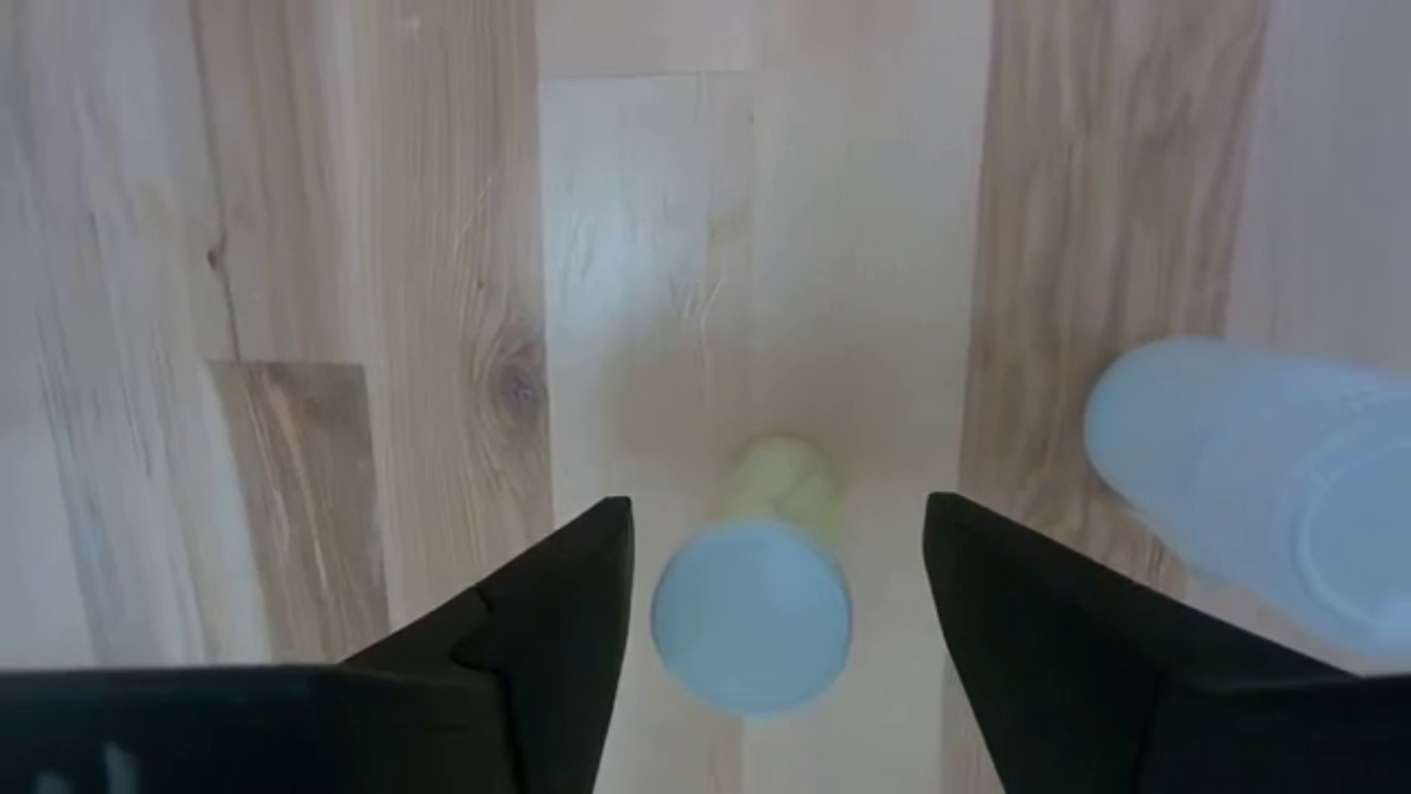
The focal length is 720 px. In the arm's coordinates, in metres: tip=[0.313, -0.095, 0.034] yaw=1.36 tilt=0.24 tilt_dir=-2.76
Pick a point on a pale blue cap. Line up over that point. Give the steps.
Pale blue cap: at (752, 596)
Going straight down, the gripper lands at: (778, 528)
Error right in the picture ≈ -0.003 m
Error up in the picture ≈ -0.003 m
Picture right, in the arm's axes = (cos(yaw), sin(yaw)) = (cos(1.36), sin(1.36)) = (0.209, 0.978)
Picture up, in the arm's axes = (-sin(yaw), cos(yaw)) = (-0.978, 0.209)
Move = error right · picture right + error up · picture up = -0.003 · (0.209, 0.978) + (-0.003) · (-0.978, 0.209) = (0.002, -0.004) m
Target = tip + move = (0.313, -0.095) + (0.002, -0.004) = (0.315, -0.099) m
Length of the move = √(0.002² + (-0.004)²) = 0.004 m
Lined up before moving (within 0.02 m)? 0.004 < 0.02, so yes
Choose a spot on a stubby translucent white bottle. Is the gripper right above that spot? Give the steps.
Stubby translucent white bottle: at (1268, 497)
Going straight down, the gripper lands at: (778, 528)
Error right in the picture ≈ 0.059 m
Error up in the picture ≈ 0.012 m
Picture right, in the arm's axes = (cos(yaw), sin(yaw)) = (cos(1.36), sin(1.36)) = (0.209, 0.978)
Picture up, in the arm's axes = (-sin(yaw), cos(yaw)) = (-0.978, 0.209)
Move = error right · picture right + error up · picture up = 0.059 · (0.209, 0.978) + 0.012 · (-0.978, 0.209) = (0.001, 0.060) m
Target = tip + move = (0.313, -0.095) + (0.001, 0.060) = (0.314, -0.035) m
Length of the move = √(0.001² + 0.060²) = 0.060 m
Lined up (within 0.02 m)? 0.060 ≥ 0.02, so no
